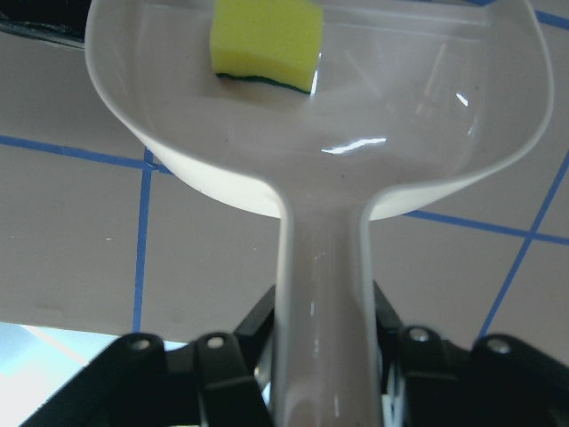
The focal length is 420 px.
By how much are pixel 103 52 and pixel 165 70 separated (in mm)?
57

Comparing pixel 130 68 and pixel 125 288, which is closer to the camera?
pixel 130 68

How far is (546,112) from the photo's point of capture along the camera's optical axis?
0.198 metres

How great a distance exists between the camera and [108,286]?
0.494 metres

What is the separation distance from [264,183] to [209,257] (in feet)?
1.192

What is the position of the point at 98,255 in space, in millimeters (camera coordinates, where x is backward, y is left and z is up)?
(-478, 222, -51)

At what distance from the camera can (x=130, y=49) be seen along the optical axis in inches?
8.93

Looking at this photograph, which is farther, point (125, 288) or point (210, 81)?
point (125, 288)

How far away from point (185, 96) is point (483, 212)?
15.15 inches

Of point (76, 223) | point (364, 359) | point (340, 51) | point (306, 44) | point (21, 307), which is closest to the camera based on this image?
point (364, 359)

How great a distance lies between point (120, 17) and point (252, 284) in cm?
35.1

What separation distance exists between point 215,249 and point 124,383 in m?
0.402

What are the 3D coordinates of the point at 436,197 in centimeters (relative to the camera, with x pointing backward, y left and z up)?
(-16.7, -5.8, 0.6)

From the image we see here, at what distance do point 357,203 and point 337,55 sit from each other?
0.531 feet

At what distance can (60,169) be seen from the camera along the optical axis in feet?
1.433

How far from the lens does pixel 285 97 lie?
0.256 m

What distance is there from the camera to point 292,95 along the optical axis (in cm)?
25.7

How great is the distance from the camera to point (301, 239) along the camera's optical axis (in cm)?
14.2

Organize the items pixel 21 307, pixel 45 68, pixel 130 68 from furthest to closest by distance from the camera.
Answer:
pixel 21 307
pixel 45 68
pixel 130 68

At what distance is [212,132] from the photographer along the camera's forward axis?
23.5 cm

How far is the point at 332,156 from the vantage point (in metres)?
0.237

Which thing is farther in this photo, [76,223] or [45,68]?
[76,223]

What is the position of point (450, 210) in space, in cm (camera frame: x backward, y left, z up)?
(-48.5, -18.5, 0.2)
